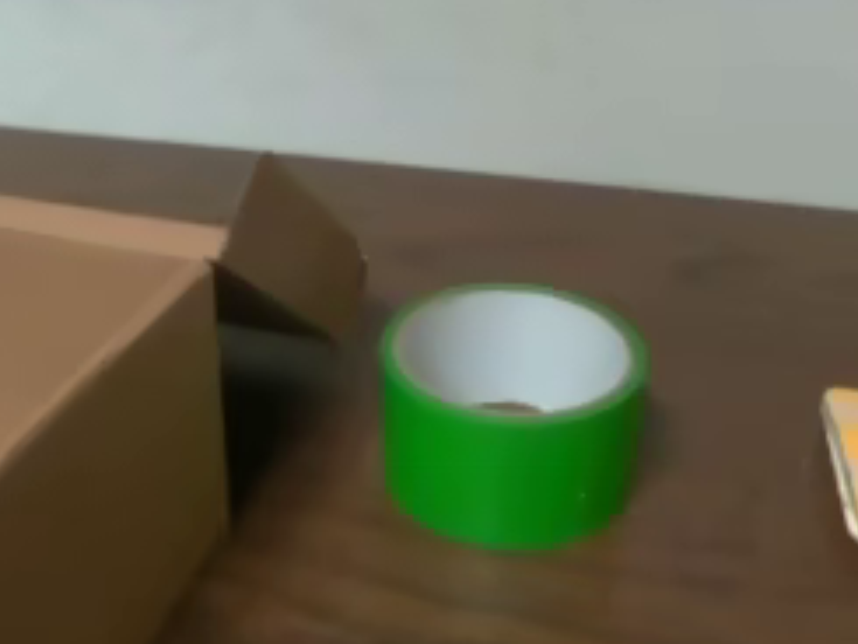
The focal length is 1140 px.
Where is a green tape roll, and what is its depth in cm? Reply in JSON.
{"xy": [513, 362], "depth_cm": 42.0}
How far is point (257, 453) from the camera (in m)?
0.408
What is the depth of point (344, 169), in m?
0.630
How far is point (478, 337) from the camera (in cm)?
41.6
